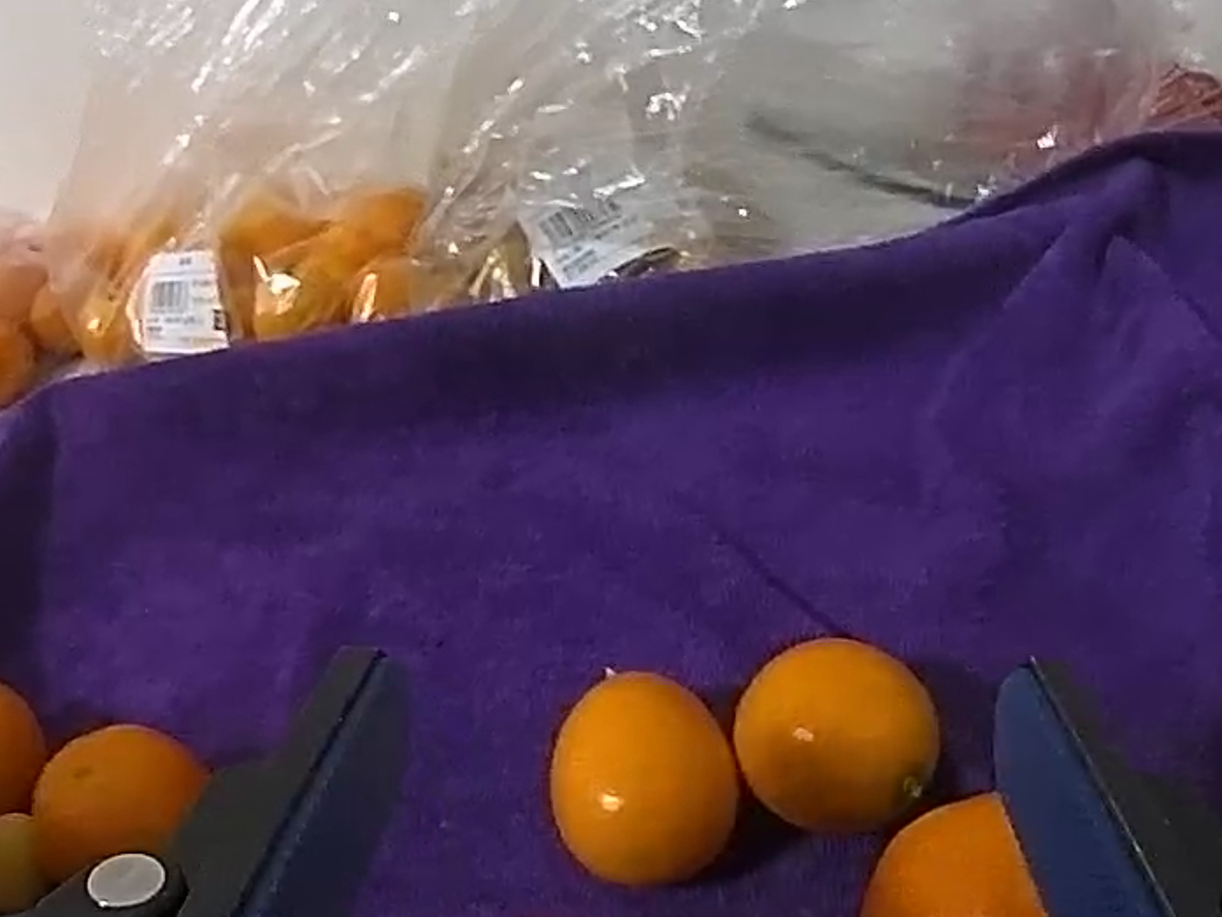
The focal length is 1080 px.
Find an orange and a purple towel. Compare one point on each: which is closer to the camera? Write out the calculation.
Orange: at (840, 736), depth ~ 16.4 cm
Purple towel: at (977, 443), depth ~ 23.7 cm
Compare the depths: 16.4 < 23.7
Closer: orange
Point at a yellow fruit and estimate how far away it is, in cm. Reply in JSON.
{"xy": [645, 777], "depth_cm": 16.5}
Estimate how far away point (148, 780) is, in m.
0.18
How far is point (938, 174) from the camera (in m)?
0.30
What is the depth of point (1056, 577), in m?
0.21
